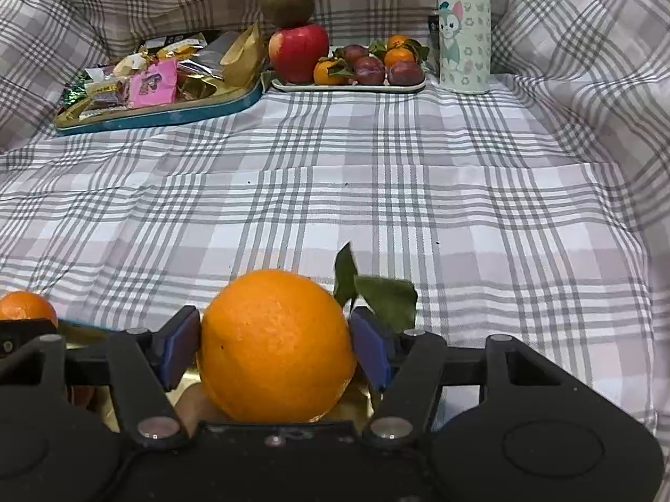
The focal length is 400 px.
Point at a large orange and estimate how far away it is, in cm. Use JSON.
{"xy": [275, 359], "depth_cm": 11.4}
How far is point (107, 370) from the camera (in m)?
0.084
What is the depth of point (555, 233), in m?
0.245
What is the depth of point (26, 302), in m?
0.182
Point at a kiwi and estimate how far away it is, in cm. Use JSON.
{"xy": [287, 5], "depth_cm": 42.2}
